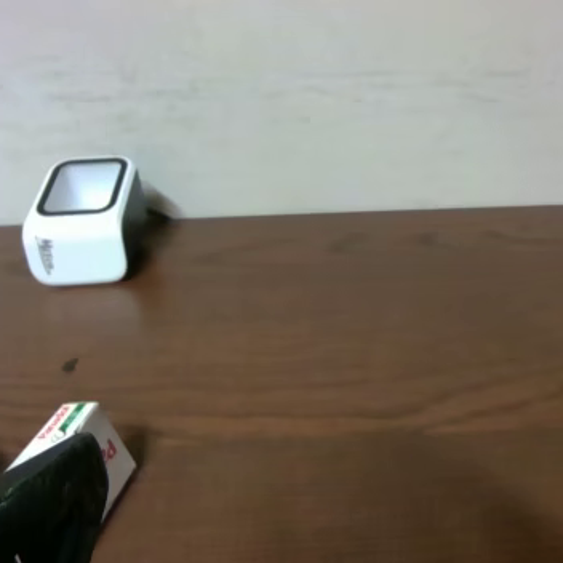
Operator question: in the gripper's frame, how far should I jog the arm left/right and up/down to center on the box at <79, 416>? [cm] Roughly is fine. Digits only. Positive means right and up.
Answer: (-14, -10)
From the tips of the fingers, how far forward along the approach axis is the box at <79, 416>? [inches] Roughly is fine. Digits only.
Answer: 5
